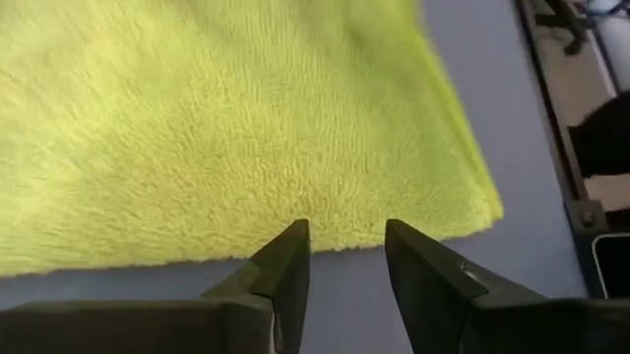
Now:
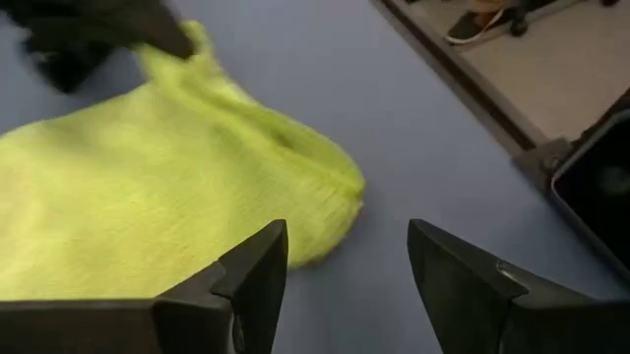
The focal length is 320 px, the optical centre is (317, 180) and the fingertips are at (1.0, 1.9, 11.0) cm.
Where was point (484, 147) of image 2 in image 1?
[550, 185]
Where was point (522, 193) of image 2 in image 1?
[560, 236]
